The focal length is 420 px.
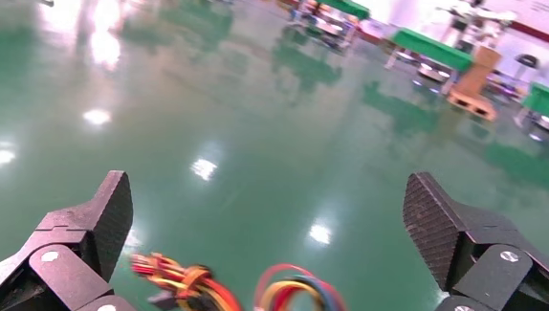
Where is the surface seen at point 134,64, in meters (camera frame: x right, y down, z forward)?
(-1.041, -0.673, 3.013)

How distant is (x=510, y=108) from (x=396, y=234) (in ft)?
15.45

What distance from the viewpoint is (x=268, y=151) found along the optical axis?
2.63 m

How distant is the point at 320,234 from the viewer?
6.856 feet

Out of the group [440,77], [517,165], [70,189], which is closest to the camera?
[70,189]

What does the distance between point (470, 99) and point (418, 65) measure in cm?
129.6

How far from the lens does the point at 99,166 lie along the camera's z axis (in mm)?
1919

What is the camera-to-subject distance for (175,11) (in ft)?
14.96

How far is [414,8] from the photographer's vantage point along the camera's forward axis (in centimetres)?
771.5

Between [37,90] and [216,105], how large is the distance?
45.10 inches

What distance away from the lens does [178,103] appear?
8.950 feet

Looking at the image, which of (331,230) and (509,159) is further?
(509,159)

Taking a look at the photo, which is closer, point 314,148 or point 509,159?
point 314,148

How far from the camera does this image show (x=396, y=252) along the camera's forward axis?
2.18m

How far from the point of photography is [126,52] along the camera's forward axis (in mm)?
3137

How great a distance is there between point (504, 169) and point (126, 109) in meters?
3.28

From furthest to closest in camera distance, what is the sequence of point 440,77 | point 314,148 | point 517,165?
point 440,77
point 517,165
point 314,148

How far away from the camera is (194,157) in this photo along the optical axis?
227.4 centimetres

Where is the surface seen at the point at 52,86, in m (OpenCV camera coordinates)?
(-1.313, -0.407, 2.353)

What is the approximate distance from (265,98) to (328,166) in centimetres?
91.3

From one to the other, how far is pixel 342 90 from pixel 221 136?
2017 millimetres

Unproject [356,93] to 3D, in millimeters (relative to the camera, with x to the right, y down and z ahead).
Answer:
(812, -626, 4292)

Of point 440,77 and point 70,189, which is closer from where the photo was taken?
point 70,189
